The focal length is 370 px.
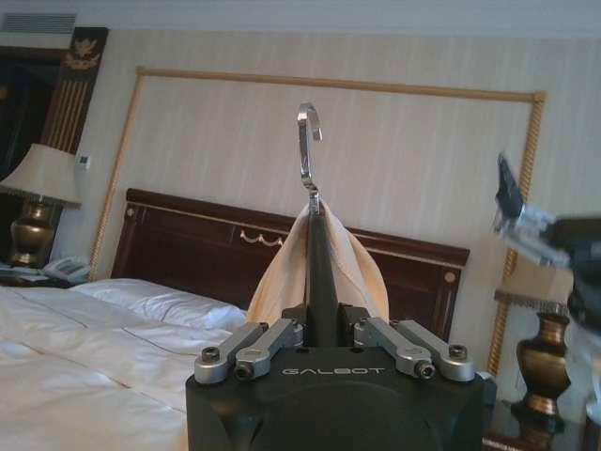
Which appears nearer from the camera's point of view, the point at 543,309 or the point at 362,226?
the point at 543,309

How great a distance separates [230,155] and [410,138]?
1.012m

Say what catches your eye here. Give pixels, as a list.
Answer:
- cream fabric [283, 273]

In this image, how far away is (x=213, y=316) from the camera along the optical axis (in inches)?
66.26

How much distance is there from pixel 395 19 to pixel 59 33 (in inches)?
95.06

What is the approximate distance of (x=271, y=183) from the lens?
2.065m

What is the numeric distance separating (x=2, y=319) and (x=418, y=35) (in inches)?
85.96

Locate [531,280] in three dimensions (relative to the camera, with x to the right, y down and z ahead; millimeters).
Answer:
(877, 192, 1411)

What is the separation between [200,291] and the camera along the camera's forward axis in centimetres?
204.3

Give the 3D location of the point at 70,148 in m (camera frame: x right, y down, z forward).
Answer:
(-1.573, -0.554, 2.492)

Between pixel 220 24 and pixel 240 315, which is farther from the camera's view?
pixel 220 24

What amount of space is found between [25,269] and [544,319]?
8.502 ft

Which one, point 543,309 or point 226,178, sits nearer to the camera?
point 543,309

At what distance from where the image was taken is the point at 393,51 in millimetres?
1981

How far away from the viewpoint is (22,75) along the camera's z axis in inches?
118.75

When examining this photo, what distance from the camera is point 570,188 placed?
1.667 metres

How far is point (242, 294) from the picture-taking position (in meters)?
1.972

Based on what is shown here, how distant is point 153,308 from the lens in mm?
1669
